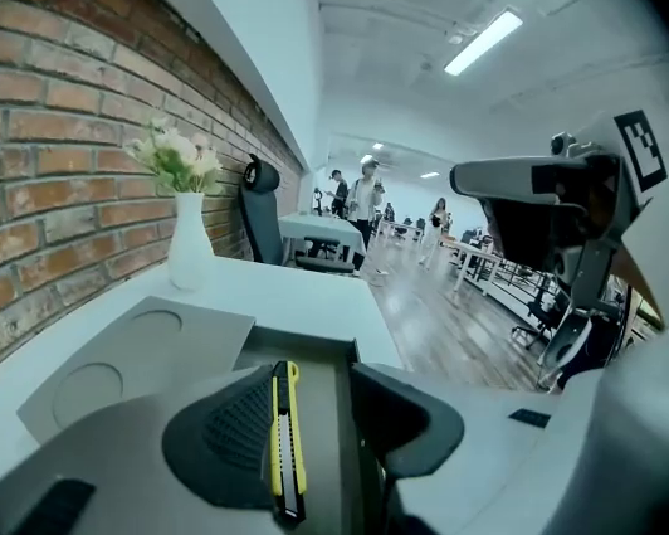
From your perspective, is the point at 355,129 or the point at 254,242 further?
the point at 355,129

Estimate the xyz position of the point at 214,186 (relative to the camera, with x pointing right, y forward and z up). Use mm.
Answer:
(-233, 317, 164)

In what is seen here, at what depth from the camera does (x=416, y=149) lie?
2.656 metres

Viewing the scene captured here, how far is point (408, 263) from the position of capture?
403.4 cm

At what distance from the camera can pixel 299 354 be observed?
0.799 feet

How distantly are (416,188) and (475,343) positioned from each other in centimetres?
430.2

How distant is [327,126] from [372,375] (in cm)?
319.1

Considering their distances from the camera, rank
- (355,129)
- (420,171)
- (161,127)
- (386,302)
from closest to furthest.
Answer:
(161,127), (386,302), (355,129), (420,171)

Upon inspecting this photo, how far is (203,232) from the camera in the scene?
13.06 inches

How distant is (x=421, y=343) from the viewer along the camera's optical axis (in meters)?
1.580

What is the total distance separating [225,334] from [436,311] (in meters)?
2.495

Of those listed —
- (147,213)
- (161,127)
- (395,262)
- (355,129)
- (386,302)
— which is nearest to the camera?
(161,127)

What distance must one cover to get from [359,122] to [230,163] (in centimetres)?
258.6

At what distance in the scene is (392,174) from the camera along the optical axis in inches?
184.10

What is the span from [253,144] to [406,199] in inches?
190.06

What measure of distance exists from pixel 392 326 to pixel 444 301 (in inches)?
50.06

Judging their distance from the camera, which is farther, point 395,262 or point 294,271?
point 395,262

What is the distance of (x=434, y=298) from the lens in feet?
8.376

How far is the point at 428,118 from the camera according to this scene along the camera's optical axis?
2.463 metres

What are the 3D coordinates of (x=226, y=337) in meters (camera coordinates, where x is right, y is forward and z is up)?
(-0.121, 0.187, -0.081)

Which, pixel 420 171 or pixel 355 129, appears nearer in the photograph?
pixel 355 129

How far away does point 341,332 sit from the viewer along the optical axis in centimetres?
32.1

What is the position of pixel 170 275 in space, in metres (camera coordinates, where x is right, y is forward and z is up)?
(-0.328, 0.300, -0.013)
